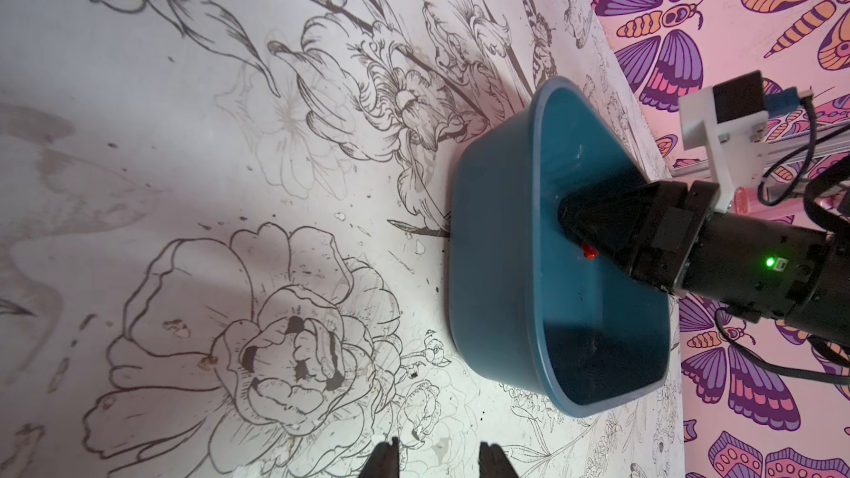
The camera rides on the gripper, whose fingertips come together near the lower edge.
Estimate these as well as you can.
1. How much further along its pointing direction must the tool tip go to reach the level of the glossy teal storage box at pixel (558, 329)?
6.1 in
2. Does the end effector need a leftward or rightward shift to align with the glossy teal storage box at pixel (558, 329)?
right
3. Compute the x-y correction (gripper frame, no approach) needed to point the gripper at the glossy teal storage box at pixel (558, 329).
right 3.9 in / down 2.6 in
